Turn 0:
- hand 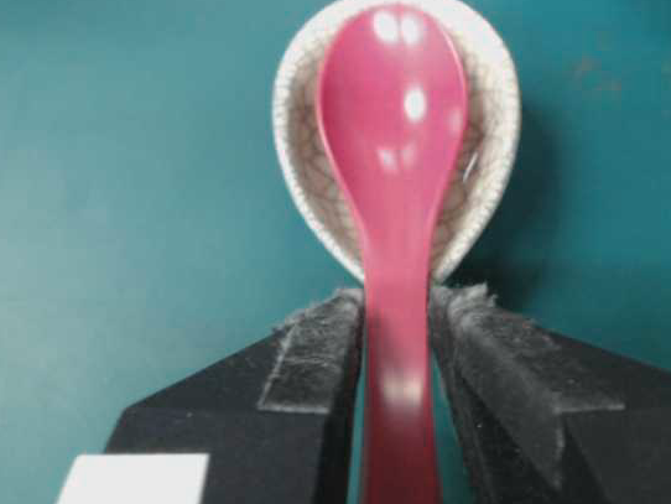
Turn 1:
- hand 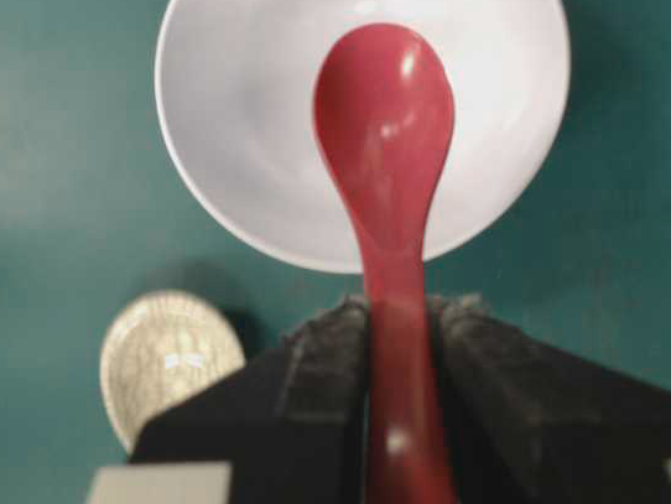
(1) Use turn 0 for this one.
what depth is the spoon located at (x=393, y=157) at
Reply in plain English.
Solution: It's roughly 19.3 cm from the lens.
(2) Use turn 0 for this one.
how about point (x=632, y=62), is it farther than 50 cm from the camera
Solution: no
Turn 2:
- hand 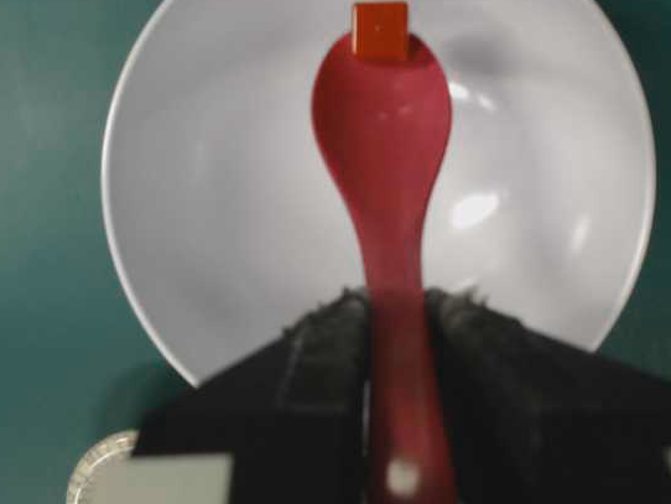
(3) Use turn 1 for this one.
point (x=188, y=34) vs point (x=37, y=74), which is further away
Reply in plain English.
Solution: Point (x=37, y=74) is farther.
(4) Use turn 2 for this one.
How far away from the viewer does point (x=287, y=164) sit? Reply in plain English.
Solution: Maybe 27.4 cm.
